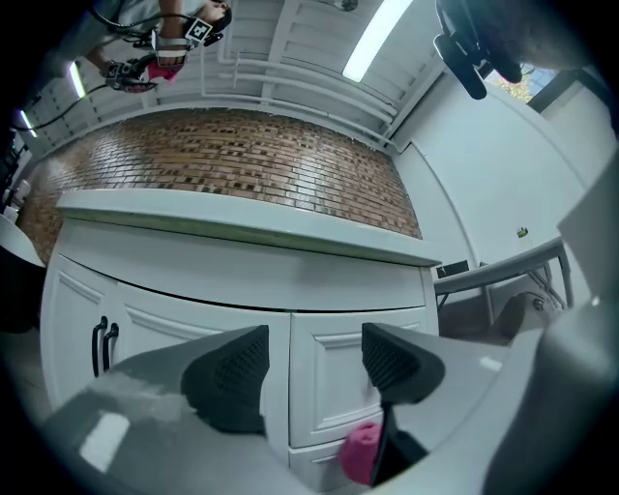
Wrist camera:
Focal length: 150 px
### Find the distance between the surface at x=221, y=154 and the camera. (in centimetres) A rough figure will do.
82

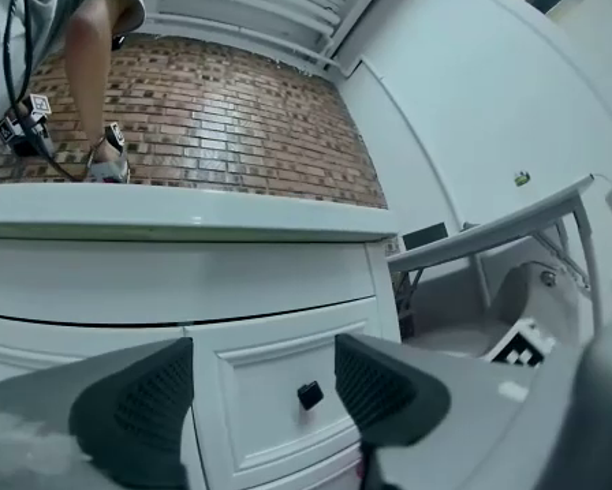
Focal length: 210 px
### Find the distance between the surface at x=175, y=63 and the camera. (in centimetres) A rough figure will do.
78

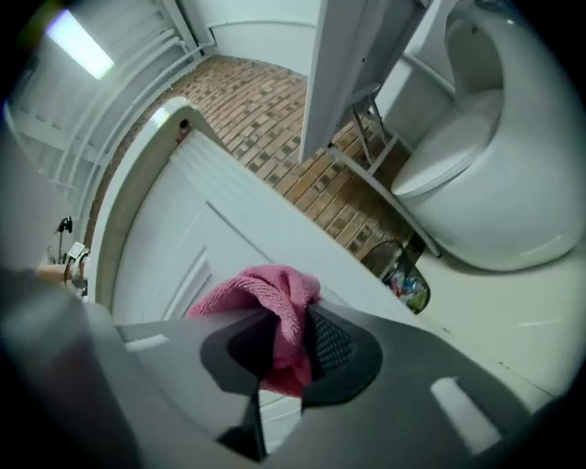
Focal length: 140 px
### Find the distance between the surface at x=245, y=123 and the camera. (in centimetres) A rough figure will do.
59

